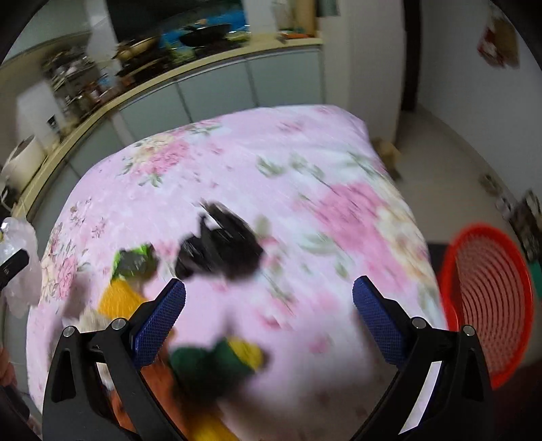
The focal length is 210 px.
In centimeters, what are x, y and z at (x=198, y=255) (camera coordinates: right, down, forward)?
(-5.6, 2.6, 15.6)

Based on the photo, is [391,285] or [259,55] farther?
[259,55]

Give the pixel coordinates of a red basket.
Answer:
[488, 298]

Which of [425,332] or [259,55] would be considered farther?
[259,55]

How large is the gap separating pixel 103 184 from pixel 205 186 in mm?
267

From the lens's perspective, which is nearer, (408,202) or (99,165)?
(99,165)

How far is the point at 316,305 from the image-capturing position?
0.15m

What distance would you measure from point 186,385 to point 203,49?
142.3cm

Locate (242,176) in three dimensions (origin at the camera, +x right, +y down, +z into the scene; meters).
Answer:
(-0.032, -0.056, 0.250)

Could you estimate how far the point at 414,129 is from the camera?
1.42 meters

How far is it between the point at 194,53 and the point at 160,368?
56.65 inches

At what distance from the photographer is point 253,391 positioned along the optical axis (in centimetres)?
11.5

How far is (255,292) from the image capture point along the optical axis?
16.5 centimetres

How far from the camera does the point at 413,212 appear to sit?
3.087 ft

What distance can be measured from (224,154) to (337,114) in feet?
0.70

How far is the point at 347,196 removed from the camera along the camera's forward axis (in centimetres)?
20.3

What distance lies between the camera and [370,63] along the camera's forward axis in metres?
0.61

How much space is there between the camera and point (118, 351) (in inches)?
1.80

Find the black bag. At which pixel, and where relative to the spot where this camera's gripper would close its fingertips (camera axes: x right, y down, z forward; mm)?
(220, 244), offset (-39, -20, 29)
